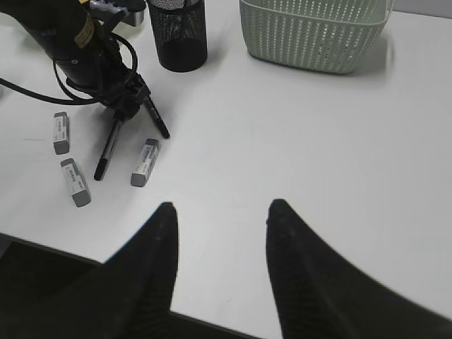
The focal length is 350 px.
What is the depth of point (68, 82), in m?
0.38
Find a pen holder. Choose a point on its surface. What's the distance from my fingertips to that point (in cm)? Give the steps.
Where the fingertips would meet: pixel (224, 229), depth ≈ 12.1 cm
Pen holder: pixel (178, 36), depth ≈ 46.8 cm
Forward = object depth - fingertip depth = 46.8 - 12.1 = 34.7 cm
Right of the fingertips ≈ -6.5 cm
Down from the fingertips ≈ -18.7 cm
Straight-line distance = sqrt(forward^2 + right^2 + down^2) = sqrt(34.7^2 + (-6.5)^2 + (-18.7)^2) = 40.0 cm
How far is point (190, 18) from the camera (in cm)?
45.3
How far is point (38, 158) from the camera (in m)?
0.41
